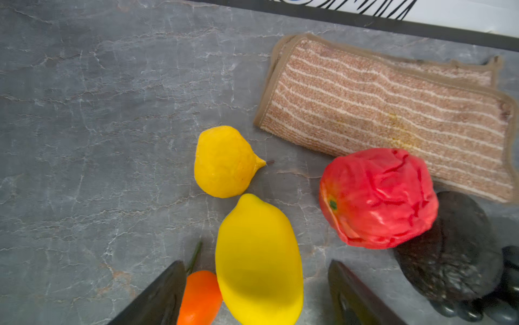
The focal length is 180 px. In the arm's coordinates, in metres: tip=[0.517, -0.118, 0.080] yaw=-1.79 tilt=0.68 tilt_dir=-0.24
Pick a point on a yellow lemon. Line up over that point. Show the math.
Yellow lemon: pixel (228, 164)
Where the gripper would land: (255, 262)
Offset right in the picture ≈ -0.020 m
Offset up in the picture ≈ 0.058 m
Picture right, in the arm's axes = (cos(yaw), sin(yaw)) = (cos(-1.79), sin(-1.79)) = (-0.217, -0.976)
Picture up, in the arm's axes = (-sin(yaw), cos(yaw)) = (0.976, -0.217)
Move = offset right · picture right + offset up · picture up = -0.020 · (-0.217, -0.976) + 0.058 · (0.976, -0.217) = (0.061, 0.007) m
New position = tip + move = (0.517, -0.118) + (0.061, 0.007) = (0.578, -0.111) m
Length of the move = √(0.061² + 0.007²) = 0.061 m
Lined up before the move (within 0.02 m)? 0.061 ≥ 0.02, so no
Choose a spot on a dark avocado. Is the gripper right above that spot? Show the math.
Dark avocado: pixel (451, 260)
Where the gripper would land: (255, 262)
Offset right in the picture ≈ 0.129 m
Offset up in the picture ≈ -0.003 m
Picture right, in the arm's axes = (cos(yaw), sin(yaw)) = (cos(-1.79), sin(-1.79)) = (-0.217, -0.976)
Picture up, in the arm's axes = (-sin(yaw), cos(yaw)) = (0.976, -0.217)
Move = offset right · picture right + offset up · picture up = 0.129 · (-0.217, -0.976) + (-0.003) · (0.976, -0.217) = (-0.031, -0.125) m
New position = tip + move = (0.517, -0.118) + (-0.031, -0.125) = (0.486, -0.243) m
Length of the move = √((-0.031)² + (-0.125)²) = 0.129 m
Lined up (within 0.02 m)? 0.129 ≥ 0.02, so no
